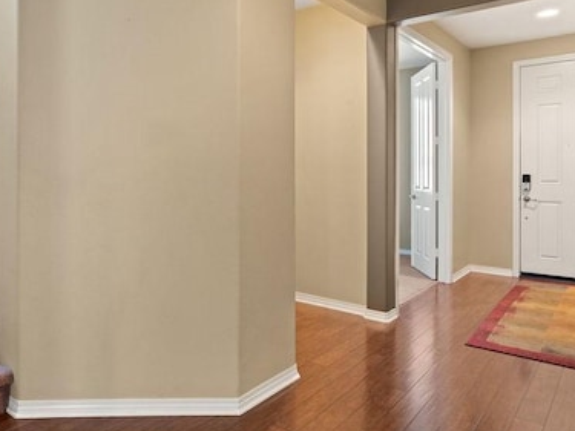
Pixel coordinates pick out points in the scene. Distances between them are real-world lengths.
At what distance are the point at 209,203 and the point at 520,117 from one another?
436 centimetres

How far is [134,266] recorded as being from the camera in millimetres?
2161

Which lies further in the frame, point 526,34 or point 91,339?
point 526,34

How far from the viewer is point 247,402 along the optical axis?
2348 mm

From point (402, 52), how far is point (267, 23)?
361cm

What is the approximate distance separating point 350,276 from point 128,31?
2.57 metres

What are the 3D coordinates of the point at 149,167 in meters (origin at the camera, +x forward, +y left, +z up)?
(2.13, 0.65, 0.22)

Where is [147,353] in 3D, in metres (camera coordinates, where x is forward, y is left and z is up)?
(2.21, 0.66, -0.64)

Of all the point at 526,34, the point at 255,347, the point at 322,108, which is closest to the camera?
the point at 255,347

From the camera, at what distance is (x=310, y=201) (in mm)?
4027

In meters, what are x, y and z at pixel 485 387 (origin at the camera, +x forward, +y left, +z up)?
(2.75, -1.01, -0.89)

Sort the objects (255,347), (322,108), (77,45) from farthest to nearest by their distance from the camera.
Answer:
(322,108)
(255,347)
(77,45)

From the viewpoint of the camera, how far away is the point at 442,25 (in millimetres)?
4607

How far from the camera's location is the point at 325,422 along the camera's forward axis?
228cm

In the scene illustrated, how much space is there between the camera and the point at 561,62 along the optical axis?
16.9 ft

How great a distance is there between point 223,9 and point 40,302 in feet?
5.26

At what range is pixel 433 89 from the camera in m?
4.96

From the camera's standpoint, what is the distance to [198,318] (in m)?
2.25

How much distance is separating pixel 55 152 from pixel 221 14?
3.30 ft

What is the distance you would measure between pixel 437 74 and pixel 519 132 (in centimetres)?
118

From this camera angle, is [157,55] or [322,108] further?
[322,108]

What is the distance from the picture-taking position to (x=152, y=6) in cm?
206

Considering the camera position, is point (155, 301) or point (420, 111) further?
point (420, 111)
